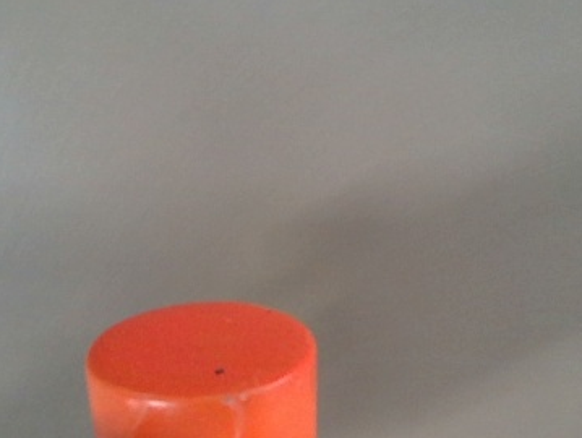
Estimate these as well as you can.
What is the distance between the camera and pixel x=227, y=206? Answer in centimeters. Roughly 19.2 cm
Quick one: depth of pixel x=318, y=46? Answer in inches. Roughly 7.2 in
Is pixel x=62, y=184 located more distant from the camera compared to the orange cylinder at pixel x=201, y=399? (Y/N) Y
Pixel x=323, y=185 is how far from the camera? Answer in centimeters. Roughly 19.3 cm
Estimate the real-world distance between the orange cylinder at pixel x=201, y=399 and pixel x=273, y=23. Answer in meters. Roughly 0.114 m
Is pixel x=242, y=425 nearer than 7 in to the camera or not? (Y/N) Y
